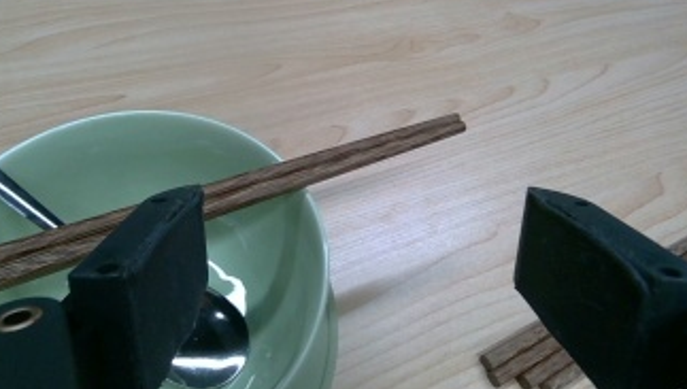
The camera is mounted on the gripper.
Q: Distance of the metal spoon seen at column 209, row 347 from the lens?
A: 16.5cm
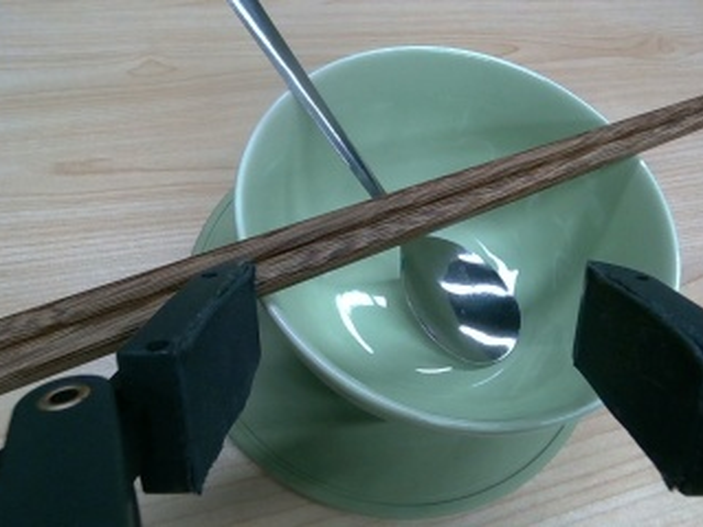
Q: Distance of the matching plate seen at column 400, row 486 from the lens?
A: 15.1cm
